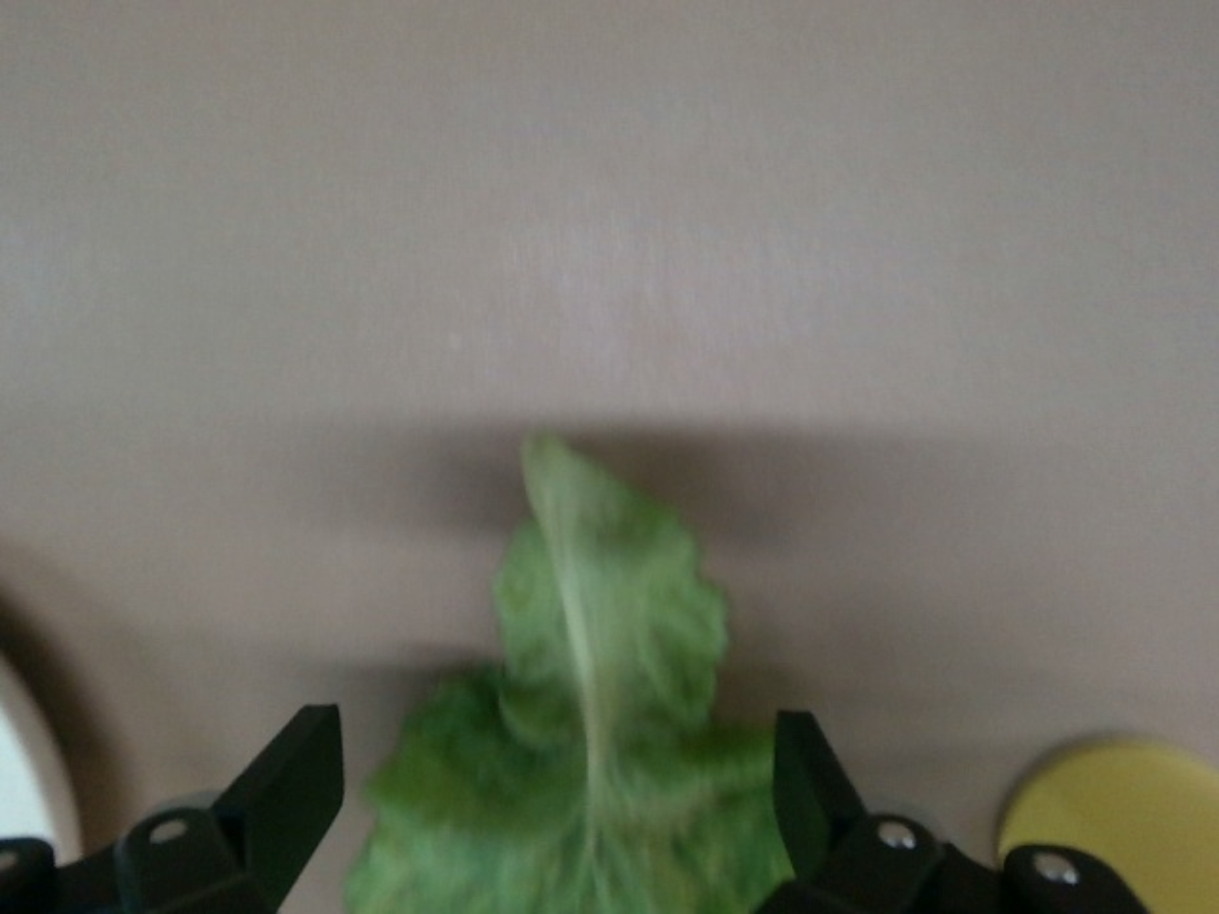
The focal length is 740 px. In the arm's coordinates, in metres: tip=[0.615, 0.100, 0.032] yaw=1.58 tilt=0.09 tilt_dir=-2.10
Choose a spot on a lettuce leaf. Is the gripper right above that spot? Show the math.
Lettuce leaf: pixel (600, 703)
Going straight down, the gripper lands at: (576, 691)
Error right in the picture ≈ 0.006 m
Error up in the picture ≈ -0.002 m
Picture right, in the arm's axes = (cos(yaw), sin(yaw)) = (cos(1.58), sin(1.58)) = (-0.009, 1.000)
Picture up, in the arm's axes = (-sin(yaw), cos(yaw)) = (-1.000, -0.009)
Move = error right × picture right + error up × picture up = 0.006 × (-0.009, 1.000) + (-0.002) × (-1.000, -0.009) = (0.002, 0.006) m
Goal = tip + move = (0.615, 0.100) + (0.002, 0.006) = (0.617, 0.106) m
Length of the move = √(0.002² + 0.006²) = 0.006 m
Lined up (within 0.02 m)? 0.006 < 0.02, so yes
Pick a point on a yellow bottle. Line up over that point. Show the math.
Yellow bottle: pixel (1115, 810)
Going straight down, the gripper lands at: (576, 691)
Error right in the picture ≈ 0.137 m
Error up in the picture ≈ -0.032 m
Picture right, in the arm's axes = (cos(yaw), sin(yaw)) = (cos(1.58), sin(1.58)) = (-0.009, 1.000)
Picture up, in the arm's axes = (-sin(yaw), cos(yaw)) = (-1.000, -0.009)
Move = error right × picture right + error up × picture up = 0.137 × (-0.009, 1.000) + (-0.032) × (-1.000, -0.009) = (0.031, 0.137) m
Goal = tip + move = (0.615, 0.100) + (0.031, 0.137) = (0.646, 0.237) m
Length of the move = √(0.031² + 0.137²) = 0.140 m
Lined up before moving (within 0.02 m)? 0.140 ≥ 0.02, so no
